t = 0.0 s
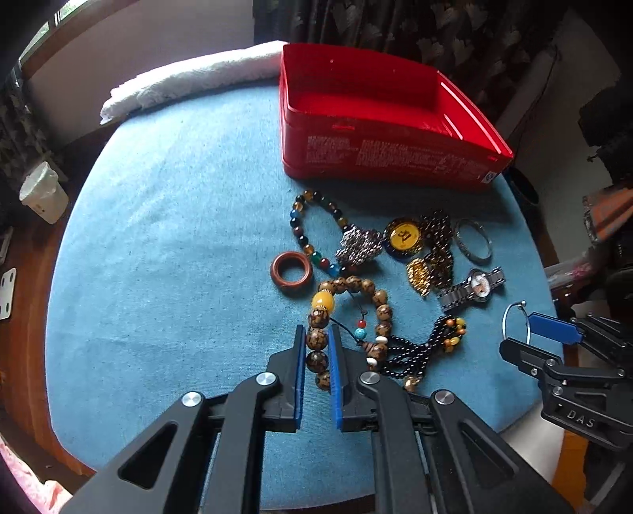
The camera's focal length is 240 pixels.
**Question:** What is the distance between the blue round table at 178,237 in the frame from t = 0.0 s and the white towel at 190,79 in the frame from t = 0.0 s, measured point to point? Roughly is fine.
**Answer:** about 27 cm

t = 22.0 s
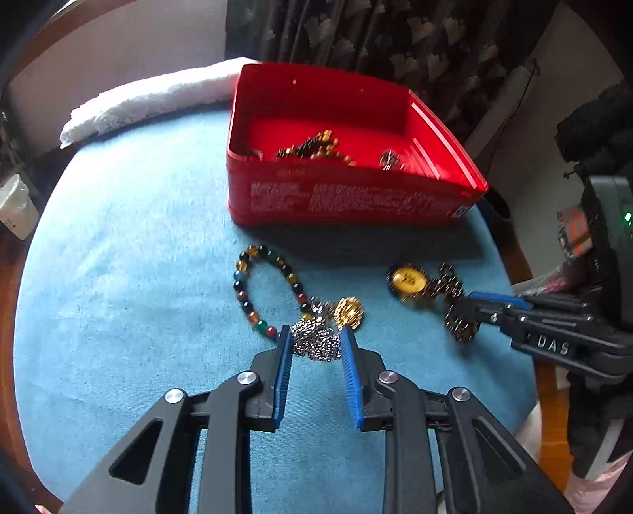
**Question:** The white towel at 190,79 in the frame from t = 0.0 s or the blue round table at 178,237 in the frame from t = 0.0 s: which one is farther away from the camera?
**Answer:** the white towel

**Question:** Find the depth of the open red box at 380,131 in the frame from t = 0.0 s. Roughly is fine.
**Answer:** about 16 cm

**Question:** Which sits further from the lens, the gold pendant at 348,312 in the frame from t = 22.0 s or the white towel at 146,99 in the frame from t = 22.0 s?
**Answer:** the white towel

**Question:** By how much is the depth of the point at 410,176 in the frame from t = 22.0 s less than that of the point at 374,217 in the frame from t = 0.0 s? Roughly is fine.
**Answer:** 3 cm

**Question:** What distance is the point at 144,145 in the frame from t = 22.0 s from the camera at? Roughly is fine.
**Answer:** about 21 cm

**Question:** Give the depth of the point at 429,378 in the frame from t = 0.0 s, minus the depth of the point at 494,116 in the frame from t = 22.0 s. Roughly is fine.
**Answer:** -53 cm

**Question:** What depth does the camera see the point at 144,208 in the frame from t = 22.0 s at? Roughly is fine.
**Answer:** about 18 cm

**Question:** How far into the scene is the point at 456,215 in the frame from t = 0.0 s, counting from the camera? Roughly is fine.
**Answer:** about 22 cm

